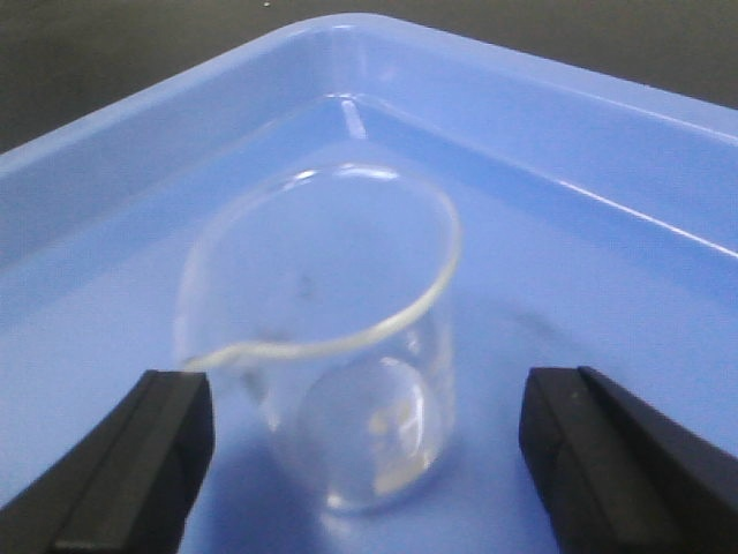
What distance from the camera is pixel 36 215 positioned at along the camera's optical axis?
0.657 feet

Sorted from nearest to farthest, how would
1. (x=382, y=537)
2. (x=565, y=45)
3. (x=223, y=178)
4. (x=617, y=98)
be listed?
(x=382, y=537) < (x=617, y=98) < (x=223, y=178) < (x=565, y=45)

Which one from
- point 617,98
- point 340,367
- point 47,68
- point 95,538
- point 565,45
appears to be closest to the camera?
point 95,538

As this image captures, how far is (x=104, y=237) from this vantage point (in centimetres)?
21.4

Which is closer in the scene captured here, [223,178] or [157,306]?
[157,306]

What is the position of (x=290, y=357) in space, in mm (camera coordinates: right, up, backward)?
(-21, -27, -155)

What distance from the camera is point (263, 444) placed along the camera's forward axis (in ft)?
0.477

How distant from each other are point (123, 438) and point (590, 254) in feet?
0.474

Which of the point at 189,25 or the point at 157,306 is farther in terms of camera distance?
the point at 189,25

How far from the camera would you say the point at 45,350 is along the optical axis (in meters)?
0.178

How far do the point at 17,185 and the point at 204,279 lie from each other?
0.241 ft

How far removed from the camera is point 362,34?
0.234 metres

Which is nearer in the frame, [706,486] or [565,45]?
[706,486]

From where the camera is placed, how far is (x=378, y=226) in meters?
0.191

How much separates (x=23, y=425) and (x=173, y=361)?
42 mm

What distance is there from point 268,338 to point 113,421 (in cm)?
7.7

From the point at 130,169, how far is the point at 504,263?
0.466ft

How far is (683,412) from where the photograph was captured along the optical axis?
5.50 inches

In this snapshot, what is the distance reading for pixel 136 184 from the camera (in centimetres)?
21.9

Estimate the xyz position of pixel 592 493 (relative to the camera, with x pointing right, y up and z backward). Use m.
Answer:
(0.031, -0.032, -0.078)

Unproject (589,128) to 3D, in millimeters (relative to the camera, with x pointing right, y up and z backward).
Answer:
(70, 40, -180)

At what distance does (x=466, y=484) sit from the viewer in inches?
5.21

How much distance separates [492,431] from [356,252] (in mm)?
71
